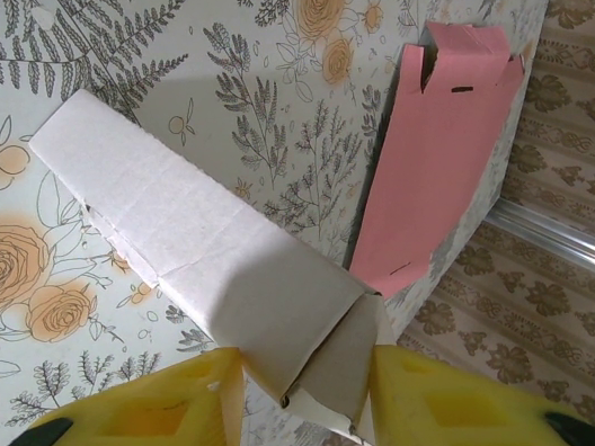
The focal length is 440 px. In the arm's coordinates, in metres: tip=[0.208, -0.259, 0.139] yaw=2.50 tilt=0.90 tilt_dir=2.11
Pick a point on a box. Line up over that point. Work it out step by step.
Box: pixel (193, 251)
Spot straight below the gripper: (296, 359)
Gap right in the picture ≈ 0.003 m
Gap up in the picture ≈ 0.006 m
Picture right, in the arm's axes = (cos(yaw), sin(yaw)) = (cos(2.50), sin(2.50)) = (-0.801, 0.598)
Picture up, in the arm's axes = (-sin(yaw), cos(yaw)) = (-0.598, -0.801)
Move = gap right × picture right + gap up × picture up = 0.003 × (-0.801, 0.598) + 0.006 × (-0.598, -0.801) = (-0.006, -0.003) m
Target = tip + move = (0.208, -0.259) + (-0.006, -0.003) = (0.202, -0.262) m
Distance to move = √((-0.006)² + (-0.003)²) = 0.007 m
Already lined up (within 0.02 m)? 0.007 < 0.02, so yes
